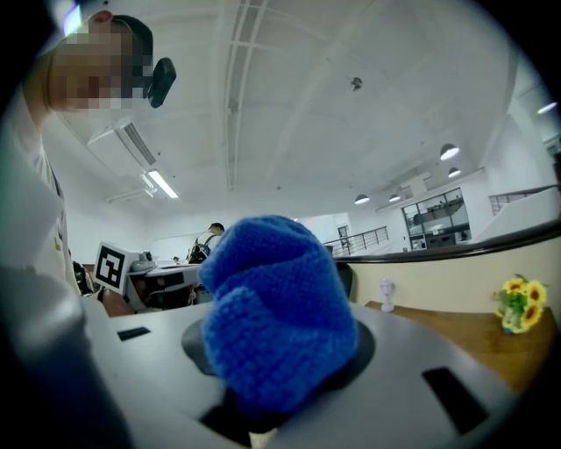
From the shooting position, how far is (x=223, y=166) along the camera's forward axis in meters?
2.868

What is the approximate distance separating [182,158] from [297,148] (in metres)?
2.672

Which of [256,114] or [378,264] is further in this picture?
[256,114]

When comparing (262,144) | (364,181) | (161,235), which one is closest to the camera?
(262,144)

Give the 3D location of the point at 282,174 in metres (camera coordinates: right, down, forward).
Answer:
(0.033, -1.609, 3.944)

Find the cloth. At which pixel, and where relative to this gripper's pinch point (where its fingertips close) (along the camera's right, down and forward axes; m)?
[276,307], offset (0.005, -0.015, -0.051)

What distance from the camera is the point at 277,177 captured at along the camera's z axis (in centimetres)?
408.4

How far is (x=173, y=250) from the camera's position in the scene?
3427 mm

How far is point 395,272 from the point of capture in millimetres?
578

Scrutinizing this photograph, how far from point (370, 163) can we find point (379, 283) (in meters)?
4.579

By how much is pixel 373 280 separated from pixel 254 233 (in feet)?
3.106

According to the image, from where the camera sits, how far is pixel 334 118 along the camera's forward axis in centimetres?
224.9

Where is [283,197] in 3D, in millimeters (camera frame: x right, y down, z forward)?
(64, -933, 4317)

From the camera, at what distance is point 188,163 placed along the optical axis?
2.466 metres

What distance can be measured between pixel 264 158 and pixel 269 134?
2.402 ft

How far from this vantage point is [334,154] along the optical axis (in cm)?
335.4

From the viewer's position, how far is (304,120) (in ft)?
7.478

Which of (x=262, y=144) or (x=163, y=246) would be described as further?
(x=163, y=246)
